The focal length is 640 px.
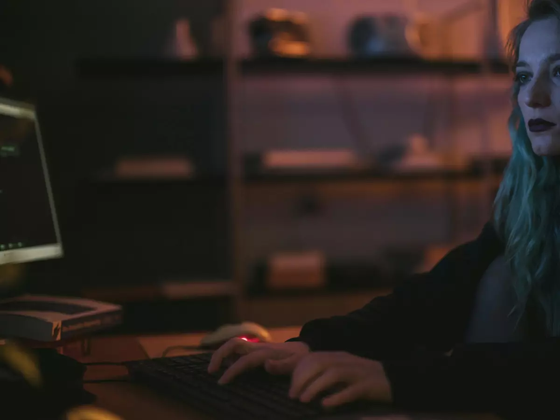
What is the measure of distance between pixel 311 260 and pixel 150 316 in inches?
25.9

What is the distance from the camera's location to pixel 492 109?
3.04 metres

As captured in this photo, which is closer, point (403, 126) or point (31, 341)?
point (31, 341)

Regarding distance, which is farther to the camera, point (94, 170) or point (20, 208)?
point (94, 170)

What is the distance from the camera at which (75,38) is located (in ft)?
8.62

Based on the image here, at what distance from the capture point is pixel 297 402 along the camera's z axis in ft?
2.20

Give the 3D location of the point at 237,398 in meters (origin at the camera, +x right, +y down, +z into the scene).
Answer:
(-0.05, 0.20, 0.69)

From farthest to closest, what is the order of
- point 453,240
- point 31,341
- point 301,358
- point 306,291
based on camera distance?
point 453,240
point 306,291
point 31,341
point 301,358

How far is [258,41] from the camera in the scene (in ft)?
8.27

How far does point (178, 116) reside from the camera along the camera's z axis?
8.84 ft

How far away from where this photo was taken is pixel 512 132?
117 cm

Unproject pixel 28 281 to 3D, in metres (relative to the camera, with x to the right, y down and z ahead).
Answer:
(-0.47, 0.13, 1.20)

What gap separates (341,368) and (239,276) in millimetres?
1741

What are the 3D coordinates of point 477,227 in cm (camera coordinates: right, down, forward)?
(91, 8, 298)

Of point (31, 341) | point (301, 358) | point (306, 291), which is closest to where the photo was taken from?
point (301, 358)

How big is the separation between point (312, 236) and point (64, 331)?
6.37 ft

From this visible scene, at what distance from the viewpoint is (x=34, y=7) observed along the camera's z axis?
103 inches

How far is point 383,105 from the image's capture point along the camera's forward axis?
2.92 meters

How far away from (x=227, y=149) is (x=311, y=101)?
60cm

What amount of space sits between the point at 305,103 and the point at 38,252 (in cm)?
188

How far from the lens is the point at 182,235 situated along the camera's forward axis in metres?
2.73

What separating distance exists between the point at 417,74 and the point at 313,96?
456mm

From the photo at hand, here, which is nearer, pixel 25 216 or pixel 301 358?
pixel 301 358
